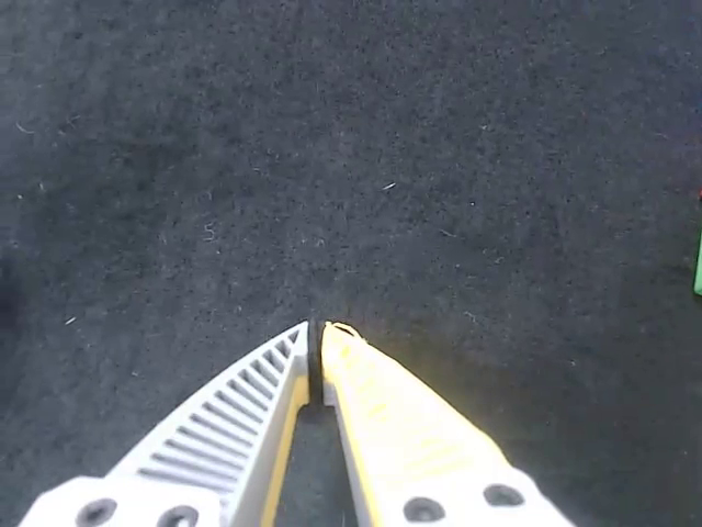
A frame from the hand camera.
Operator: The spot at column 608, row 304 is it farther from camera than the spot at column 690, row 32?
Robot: nope
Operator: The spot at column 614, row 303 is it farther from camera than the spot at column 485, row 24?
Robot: nope
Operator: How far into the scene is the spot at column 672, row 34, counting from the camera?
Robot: 18.8 cm
